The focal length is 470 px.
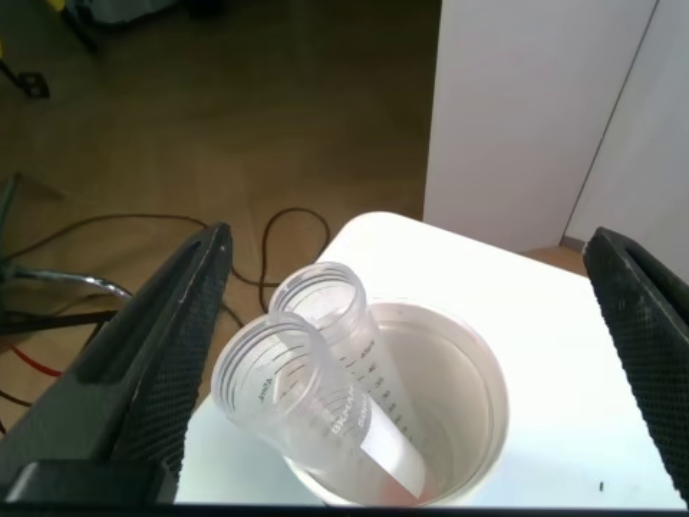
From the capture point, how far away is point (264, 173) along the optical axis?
1.628 m

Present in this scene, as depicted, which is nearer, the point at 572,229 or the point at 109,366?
the point at 109,366

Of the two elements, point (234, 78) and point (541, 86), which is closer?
point (541, 86)

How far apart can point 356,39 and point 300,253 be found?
4.660 ft

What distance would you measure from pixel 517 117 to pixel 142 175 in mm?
1301

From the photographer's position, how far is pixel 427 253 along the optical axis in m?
0.315

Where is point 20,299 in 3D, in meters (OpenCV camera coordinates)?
(-0.878, 0.111, 1.293)

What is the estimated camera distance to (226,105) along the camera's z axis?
194.4 centimetres

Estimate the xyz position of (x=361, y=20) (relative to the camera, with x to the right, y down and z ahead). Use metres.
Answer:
(0.089, -1.246, 2.417)

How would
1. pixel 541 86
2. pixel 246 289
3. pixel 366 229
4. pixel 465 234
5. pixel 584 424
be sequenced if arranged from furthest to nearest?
1. pixel 246 289
2. pixel 465 234
3. pixel 541 86
4. pixel 366 229
5. pixel 584 424

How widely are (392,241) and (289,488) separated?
170 mm

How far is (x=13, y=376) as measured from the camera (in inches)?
44.64

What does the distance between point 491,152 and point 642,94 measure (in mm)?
313

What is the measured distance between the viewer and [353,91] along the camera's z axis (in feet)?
6.419

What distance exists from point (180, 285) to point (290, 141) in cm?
171.8

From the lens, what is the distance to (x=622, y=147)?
99.0 cm

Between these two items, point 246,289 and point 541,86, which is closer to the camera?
point 541,86

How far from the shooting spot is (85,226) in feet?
4.975

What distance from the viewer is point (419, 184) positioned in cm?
152.3

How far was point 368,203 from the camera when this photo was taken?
1.481 m

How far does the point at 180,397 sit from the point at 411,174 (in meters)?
1.528

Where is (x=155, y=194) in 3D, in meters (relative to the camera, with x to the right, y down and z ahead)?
(-0.635, -0.216, 1.593)

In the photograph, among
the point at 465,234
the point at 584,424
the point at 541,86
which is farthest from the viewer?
the point at 465,234
